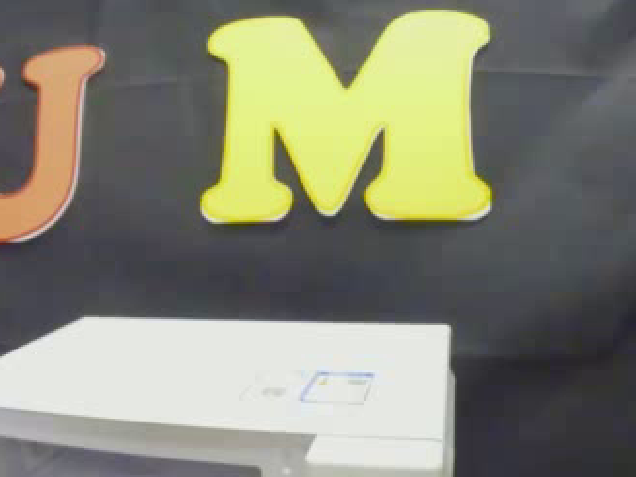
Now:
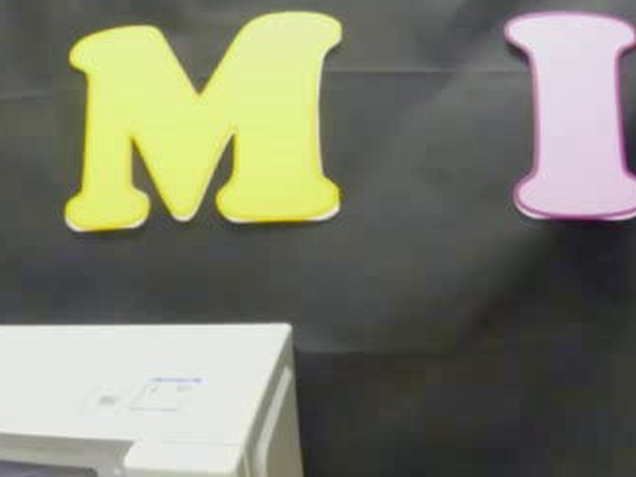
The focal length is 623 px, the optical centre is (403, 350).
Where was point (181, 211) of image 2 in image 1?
[327, 206]
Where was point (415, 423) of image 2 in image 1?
[560, 437]
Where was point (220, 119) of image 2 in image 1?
[369, 114]
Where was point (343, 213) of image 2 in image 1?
[494, 213]
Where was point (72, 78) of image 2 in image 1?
[211, 67]
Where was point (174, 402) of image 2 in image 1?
[350, 395]
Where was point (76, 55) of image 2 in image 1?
[214, 43]
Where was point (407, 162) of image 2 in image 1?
[558, 164]
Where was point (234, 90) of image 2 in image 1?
[383, 85]
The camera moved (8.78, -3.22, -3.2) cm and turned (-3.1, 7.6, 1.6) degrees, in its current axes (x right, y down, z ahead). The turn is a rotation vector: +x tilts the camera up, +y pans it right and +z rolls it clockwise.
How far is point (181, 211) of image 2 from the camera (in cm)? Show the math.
Match in image 1: (327, 206)
Lens distortion: too large to triangulate
Depth by eye ~ 74.3 cm
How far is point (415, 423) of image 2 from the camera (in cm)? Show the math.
Match in image 1: (560, 437)
Lens distortion: too large to triangulate
Depth by eye ~ 86.2 cm
